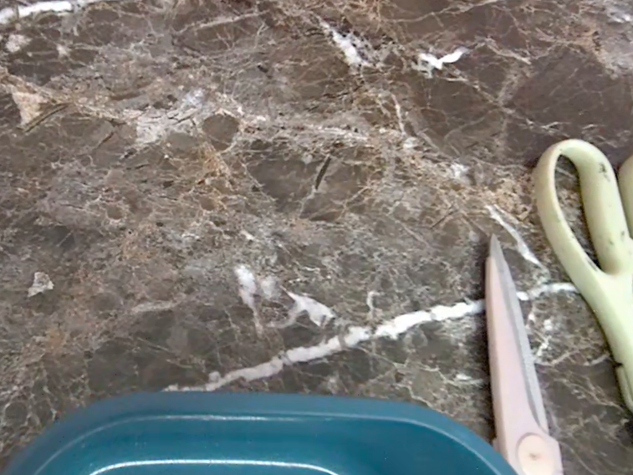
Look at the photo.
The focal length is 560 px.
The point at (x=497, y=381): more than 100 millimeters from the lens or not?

yep

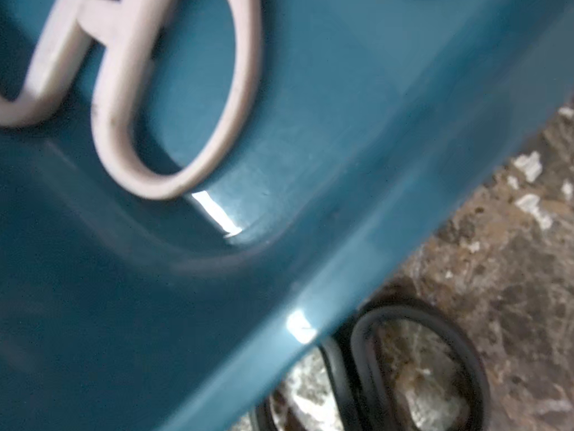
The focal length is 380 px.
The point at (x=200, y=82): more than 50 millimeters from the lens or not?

yep

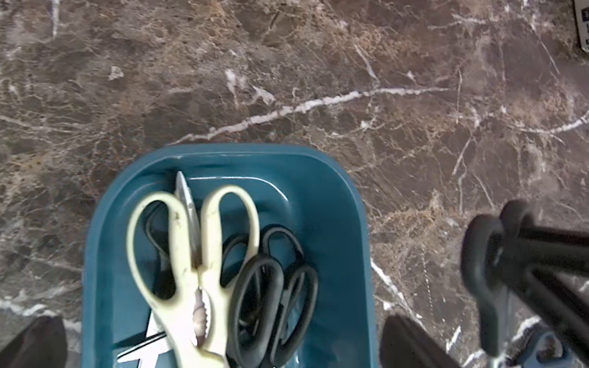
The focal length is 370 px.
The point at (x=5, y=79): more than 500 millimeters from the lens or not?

nope

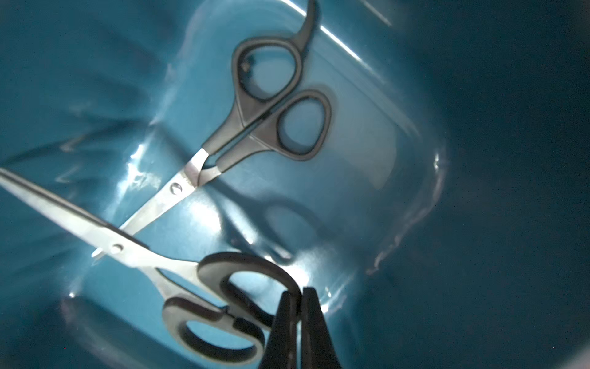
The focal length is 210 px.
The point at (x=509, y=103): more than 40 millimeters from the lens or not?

yep

